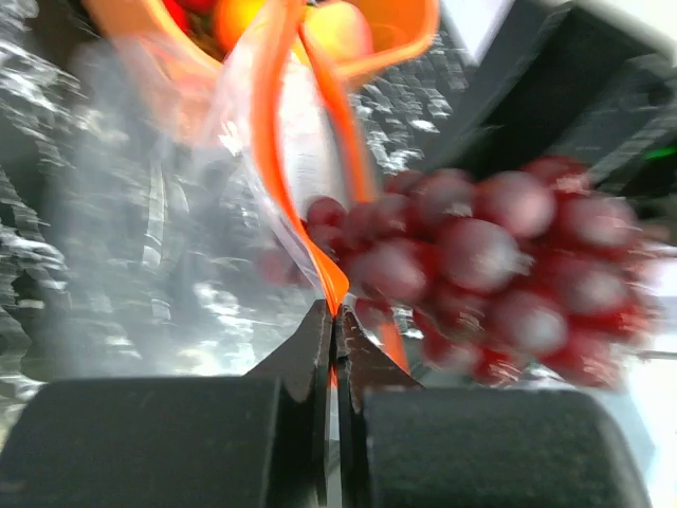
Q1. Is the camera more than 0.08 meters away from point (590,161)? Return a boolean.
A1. True

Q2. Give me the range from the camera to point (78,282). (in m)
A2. ~0.350 meters

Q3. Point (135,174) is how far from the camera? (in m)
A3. ~0.387 meters

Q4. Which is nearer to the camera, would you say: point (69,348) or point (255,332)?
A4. Point (69,348)

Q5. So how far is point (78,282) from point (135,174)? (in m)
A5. ~0.111 meters

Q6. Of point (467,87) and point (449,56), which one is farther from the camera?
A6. Point (449,56)

